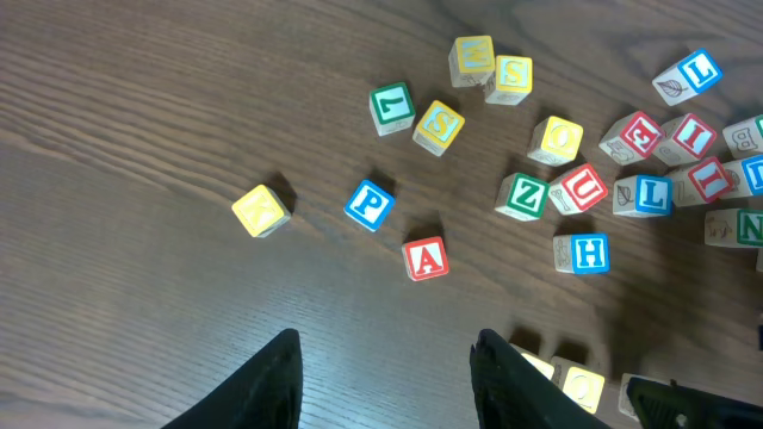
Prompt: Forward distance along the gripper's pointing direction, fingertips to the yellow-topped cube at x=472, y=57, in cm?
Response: 26.9 centimetres.

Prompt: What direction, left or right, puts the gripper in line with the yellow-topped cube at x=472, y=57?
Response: Right.

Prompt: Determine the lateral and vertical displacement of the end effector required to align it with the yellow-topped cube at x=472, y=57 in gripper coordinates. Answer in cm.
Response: 7.2 centimetres right / 4.9 centimetres up.

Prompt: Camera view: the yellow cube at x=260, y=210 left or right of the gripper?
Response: Left.

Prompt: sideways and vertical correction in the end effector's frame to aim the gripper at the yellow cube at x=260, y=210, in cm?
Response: 9.5 centimetres left / 5.6 centimetres down.

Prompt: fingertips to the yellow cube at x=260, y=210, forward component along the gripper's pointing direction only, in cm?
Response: 19.8 centimetres.

